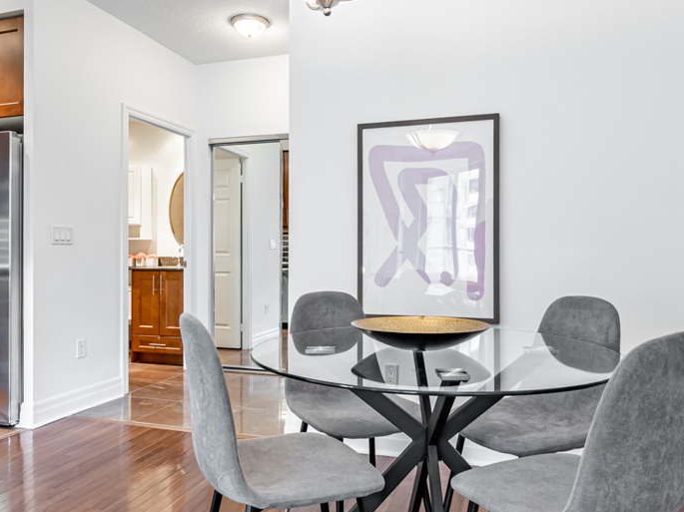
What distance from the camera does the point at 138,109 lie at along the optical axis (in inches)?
180

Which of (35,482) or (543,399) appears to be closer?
(543,399)

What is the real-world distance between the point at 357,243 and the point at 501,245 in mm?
734

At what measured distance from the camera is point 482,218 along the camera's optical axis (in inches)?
117

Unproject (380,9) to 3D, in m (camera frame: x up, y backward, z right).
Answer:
(1.29, -3.18, 0.20)

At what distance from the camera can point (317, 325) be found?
260 cm

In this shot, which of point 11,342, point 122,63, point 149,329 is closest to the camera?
point 11,342

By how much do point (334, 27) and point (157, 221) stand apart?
365 cm

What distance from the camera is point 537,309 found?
290 centimetres

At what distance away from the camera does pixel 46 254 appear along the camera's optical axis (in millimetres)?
3708

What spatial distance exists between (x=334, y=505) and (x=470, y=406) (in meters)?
1.03

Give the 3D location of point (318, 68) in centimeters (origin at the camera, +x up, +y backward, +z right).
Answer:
(103, -332, -13)

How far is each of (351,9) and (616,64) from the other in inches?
53.6

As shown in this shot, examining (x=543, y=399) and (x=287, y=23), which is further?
(x=287, y=23)

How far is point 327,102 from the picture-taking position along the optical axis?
3.30 metres

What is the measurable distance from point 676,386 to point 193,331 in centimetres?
105

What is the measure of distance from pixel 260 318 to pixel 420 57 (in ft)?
12.6

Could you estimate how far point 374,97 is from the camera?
3196 mm

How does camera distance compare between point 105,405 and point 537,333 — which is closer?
point 537,333

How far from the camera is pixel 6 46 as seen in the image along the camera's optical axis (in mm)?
3715

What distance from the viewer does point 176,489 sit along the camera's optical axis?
8.72 feet

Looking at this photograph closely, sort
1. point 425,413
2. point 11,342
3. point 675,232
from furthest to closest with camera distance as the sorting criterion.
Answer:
point 11,342
point 675,232
point 425,413

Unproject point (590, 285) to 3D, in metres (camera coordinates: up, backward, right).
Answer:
(-0.14, -2.83, 1.16)
